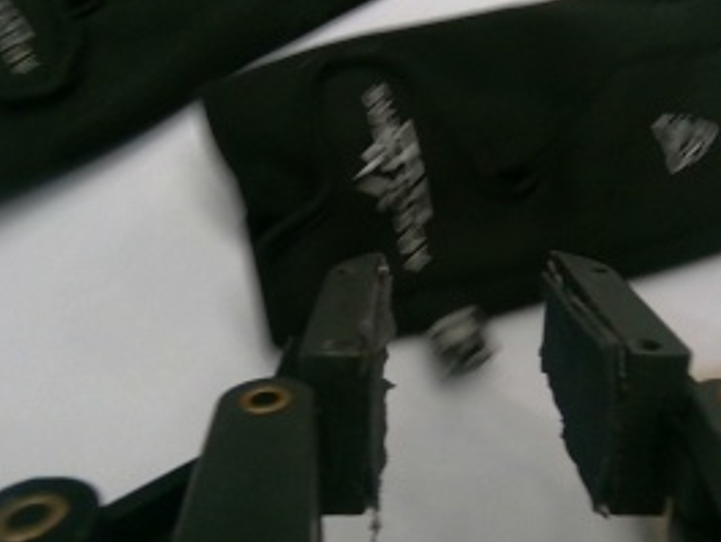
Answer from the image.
Input: Not the pixel distance, the real one: how far is point column 25, row 445 from point column 485, row 36?
(1) 298 mm
(2) 157 mm
Output: 2
Input: Not the pixel distance, the real one: how far is point column 569, row 55 from point column 463, row 467?
(1) 217 mm
(2) 428 mm
(3) 56 mm
(4) 110 mm
Output: 4
Input: Not the pixel distance, the real one: how far is point column 635, row 58 from point column 591, row 93?
(1) 16 mm
(2) 29 mm
(3) 53 mm
(4) 97 mm
Output: 1
Input: how far away is point column 25, row 445 from the camera in this shot
(1) 66 mm
(2) 99 mm
(3) 149 mm
Output: 3
Input: At what distance from the camera does point column 569, row 55 appear?
(1) 37 mm
(2) 155 mm
(3) 76 mm
(4) 18 mm
Output: 2
Input: What's the camera depth reading for point column 485, row 36?
(1) 160 mm
(2) 325 mm
Output: 1
Input: What's the camera depth reading for point column 425, row 181?
(1) 103 mm
(2) 152 mm
Output: 2
Input: closer one? point column 591, row 93 / point column 463, row 467
(1) point column 463, row 467
(2) point column 591, row 93
Output: 1
